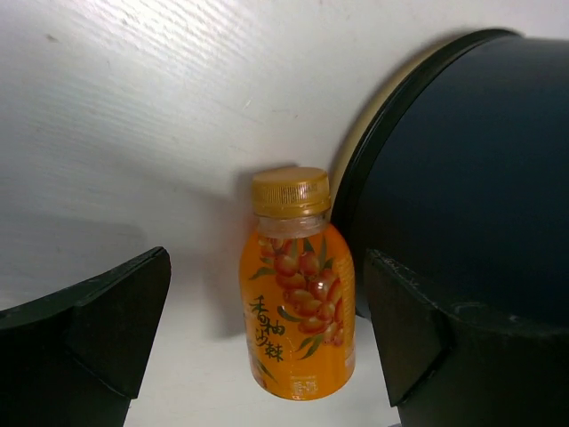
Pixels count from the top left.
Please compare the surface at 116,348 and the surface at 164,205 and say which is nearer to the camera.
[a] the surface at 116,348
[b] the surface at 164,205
a
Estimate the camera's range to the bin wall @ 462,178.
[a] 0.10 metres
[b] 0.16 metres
b
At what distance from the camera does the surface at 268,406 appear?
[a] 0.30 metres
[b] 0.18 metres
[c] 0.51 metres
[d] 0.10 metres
a
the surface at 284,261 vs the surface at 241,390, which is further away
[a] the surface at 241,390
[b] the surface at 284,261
a
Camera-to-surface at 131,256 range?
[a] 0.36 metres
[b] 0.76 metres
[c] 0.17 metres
c
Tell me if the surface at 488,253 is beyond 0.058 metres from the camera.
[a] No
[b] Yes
b
